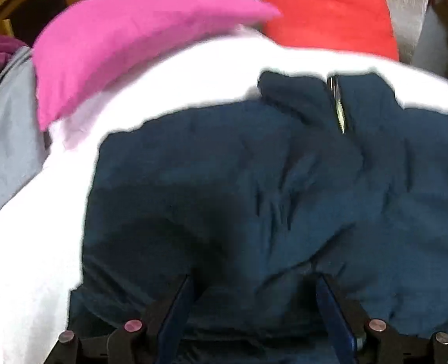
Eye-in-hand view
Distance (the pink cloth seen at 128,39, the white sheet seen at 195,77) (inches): 4.8
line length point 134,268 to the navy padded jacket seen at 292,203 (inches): 3.9
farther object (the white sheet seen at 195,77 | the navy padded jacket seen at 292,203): white sheet
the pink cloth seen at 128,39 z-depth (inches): 9.6
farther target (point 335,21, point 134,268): point 335,21
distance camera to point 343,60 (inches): 16.1
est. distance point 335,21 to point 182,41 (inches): 16.3
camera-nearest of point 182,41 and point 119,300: point 119,300
